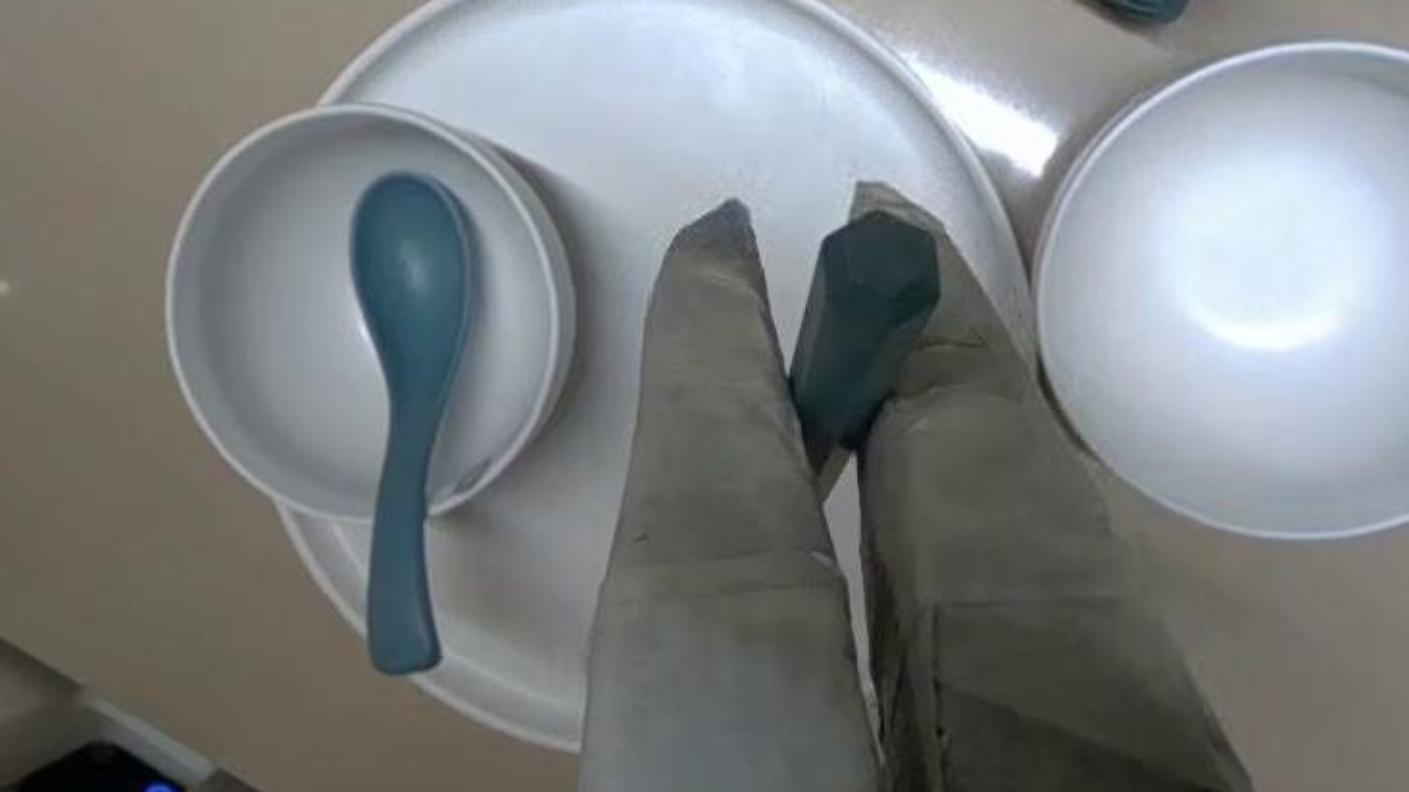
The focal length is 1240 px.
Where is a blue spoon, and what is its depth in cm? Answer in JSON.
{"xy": [410, 377], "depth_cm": 37.3}
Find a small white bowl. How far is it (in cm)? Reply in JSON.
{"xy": [291, 320], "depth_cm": 38.1}
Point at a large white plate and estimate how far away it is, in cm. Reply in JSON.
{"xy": [673, 74], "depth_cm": 37.2}
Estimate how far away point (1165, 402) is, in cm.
31.6
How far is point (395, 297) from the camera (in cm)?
37.5
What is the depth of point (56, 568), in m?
0.450
